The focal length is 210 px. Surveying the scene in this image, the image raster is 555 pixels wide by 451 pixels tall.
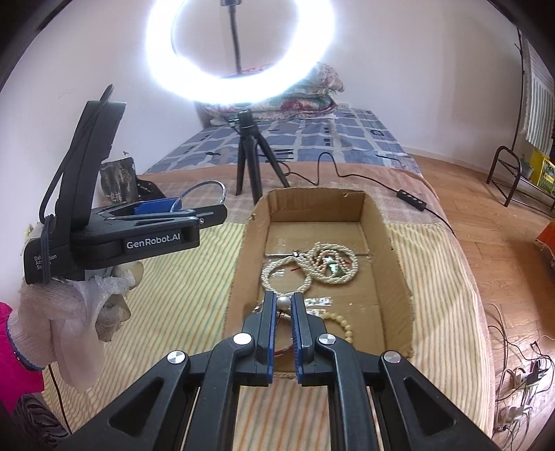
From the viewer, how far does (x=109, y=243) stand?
8.6cm

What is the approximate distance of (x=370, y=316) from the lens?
22.3cm

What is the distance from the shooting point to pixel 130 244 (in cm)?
9.5

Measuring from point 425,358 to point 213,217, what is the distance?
27.5 centimetres

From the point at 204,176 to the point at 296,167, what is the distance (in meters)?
0.250

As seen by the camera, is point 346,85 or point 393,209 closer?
point 393,209

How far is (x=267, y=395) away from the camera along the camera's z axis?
0.588ft

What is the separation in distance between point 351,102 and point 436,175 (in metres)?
0.787

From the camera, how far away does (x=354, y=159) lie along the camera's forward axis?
57.2 cm

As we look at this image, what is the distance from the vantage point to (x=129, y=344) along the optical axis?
0.220 m

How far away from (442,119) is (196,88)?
68.67 inches

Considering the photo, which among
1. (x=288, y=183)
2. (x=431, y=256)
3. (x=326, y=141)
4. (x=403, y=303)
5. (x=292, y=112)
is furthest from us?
(x=292, y=112)

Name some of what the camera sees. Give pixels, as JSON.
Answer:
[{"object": "cream bead bracelet", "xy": [342, 324]}, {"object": "bangle", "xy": [205, 185]}]

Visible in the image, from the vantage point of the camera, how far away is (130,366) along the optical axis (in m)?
0.197

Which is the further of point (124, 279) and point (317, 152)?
point (317, 152)

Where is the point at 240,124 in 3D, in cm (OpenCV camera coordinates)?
(-6.5, -19.3, 30.9)

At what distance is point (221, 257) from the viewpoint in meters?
0.323

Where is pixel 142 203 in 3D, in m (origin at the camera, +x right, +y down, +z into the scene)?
(-0.141, -0.039, 0.185)
